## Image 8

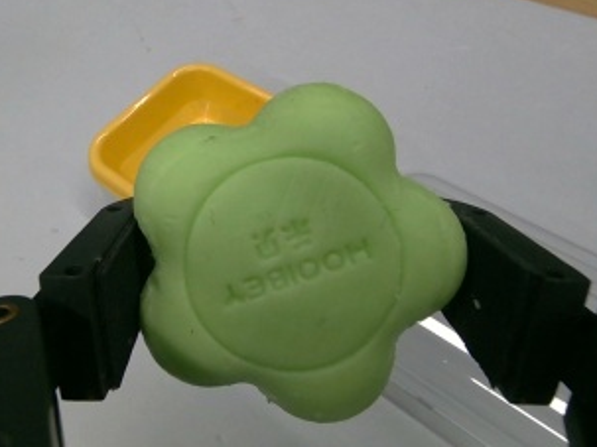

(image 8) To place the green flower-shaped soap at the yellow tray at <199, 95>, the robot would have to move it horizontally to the left in the image.
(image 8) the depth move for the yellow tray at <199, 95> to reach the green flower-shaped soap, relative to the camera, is closer
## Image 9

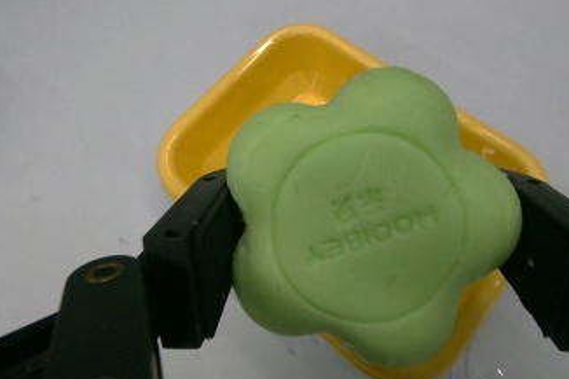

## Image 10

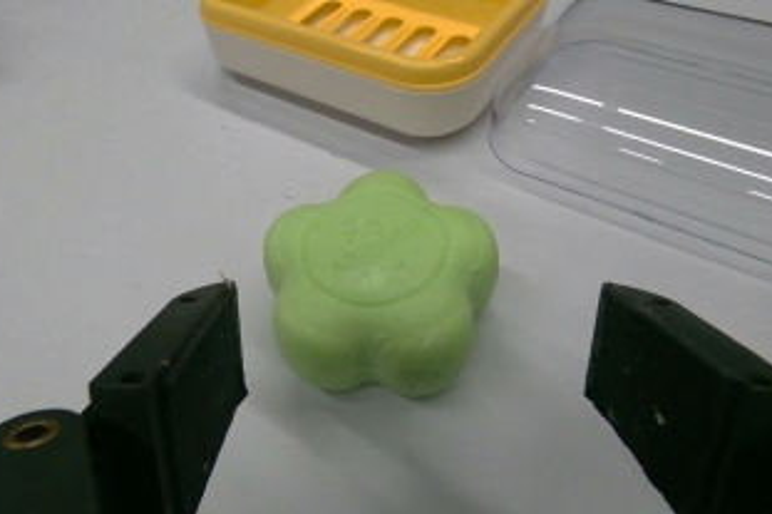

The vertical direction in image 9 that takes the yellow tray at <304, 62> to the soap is down.
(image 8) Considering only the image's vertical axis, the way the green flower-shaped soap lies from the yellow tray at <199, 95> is down.
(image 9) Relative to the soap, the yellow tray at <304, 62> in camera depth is farther.
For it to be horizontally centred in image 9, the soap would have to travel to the left.
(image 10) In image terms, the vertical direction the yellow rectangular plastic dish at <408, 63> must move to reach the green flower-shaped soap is down.
